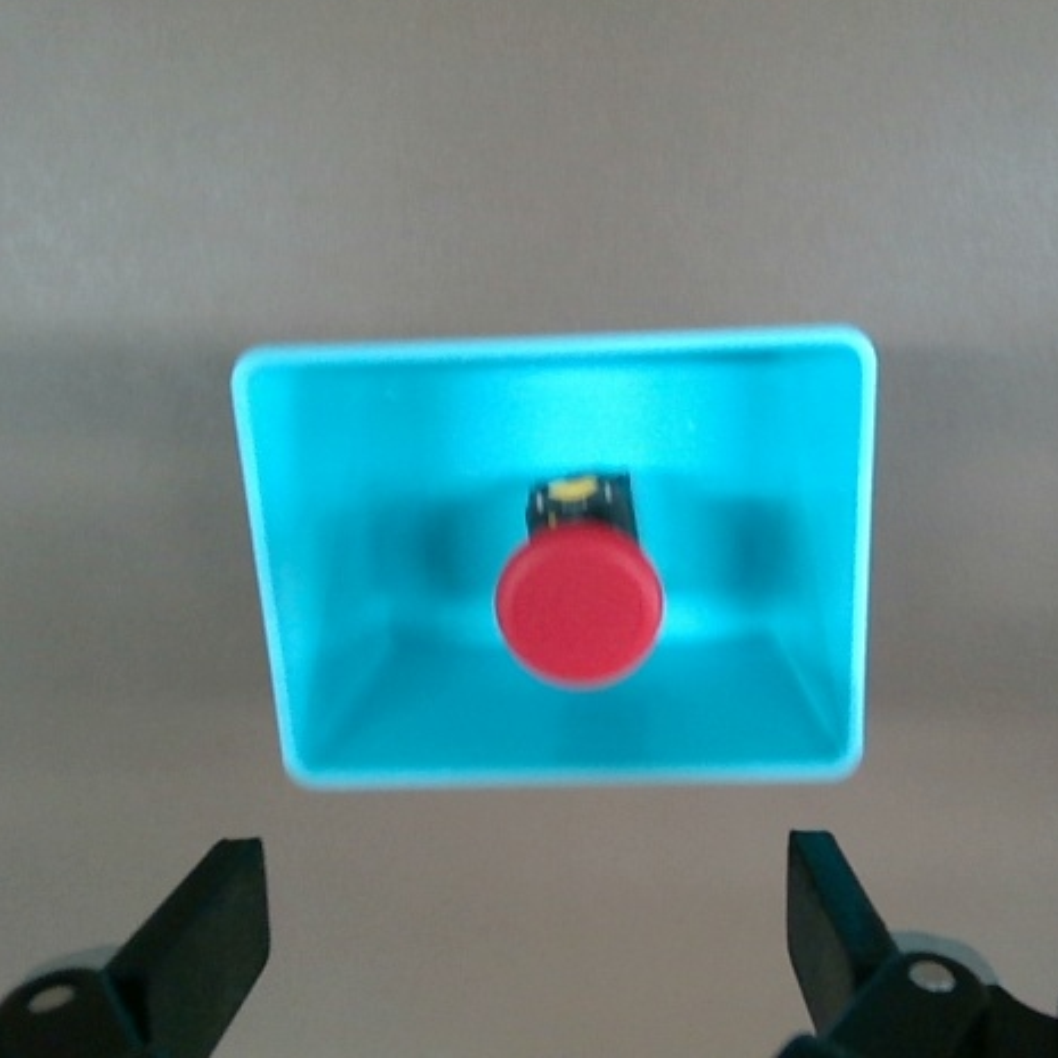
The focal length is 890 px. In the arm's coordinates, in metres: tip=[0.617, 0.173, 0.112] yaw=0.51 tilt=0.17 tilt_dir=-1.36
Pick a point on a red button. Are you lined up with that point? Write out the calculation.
Red button: pixel (576, 601)
Going straight down, the gripper lands at: (574, 618)
Gap right in the image ≈ 0.006 m
Gap up in the image ≈ 0.033 m
Image right, in the arm's axes = (cos(yaw), sin(yaw)) = (cos(0.51), sin(0.51)) = (0.873, 0.488)
Image up, in the arm's axes = (-sin(yaw), cos(yaw)) = (-0.488, 0.873)
Move = gap right * image right + gap up * image up = 0.006 * (0.873, 0.488) + 0.033 * (-0.488, 0.873) = (-0.011, 0.032) m
Target = tip + move = (0.617, 0.173) + (-0.011, 0.032) = (0.606, 0.205) m
Distance to move = sqrt((-0.011)^2 + 0.032^2) = 0.034 m
Lined up (within 0.02 m)? 0.034 >= 0.02, so no
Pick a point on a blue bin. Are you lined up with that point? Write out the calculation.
Blue bin: pixel (394, 456)
Going straight down, the gripper lands at: (574, 618)
Gap right in the image ≈ -0.055 m
Gap up in the image ≈ 0.054 m
Image right, in the arm's axes = (cos(yaw), sin(yaw)) = (cos(0.51), sin(0.51)) = (0.873, 0.488)
Image up, in the arm's axes = (-sin(yaw), cos(yaw)) = (-0.488, 0.873)
Move = gap right * image right + gap up * image up = -0.055 * (0.873, 0.488) + 0.054 * (-0.488, 0.873) = (-0.074, 0.020) m
Target = tip + move = (0.617, 0.173) + (-0.074, 0.020) = (0.543, 0.193) m
Distance to move = sqrt((-0.074)^2 + 0.020^2) = 0.077 m
Lined up (within 0.02 m)? 0.077 >= 0.02, so no
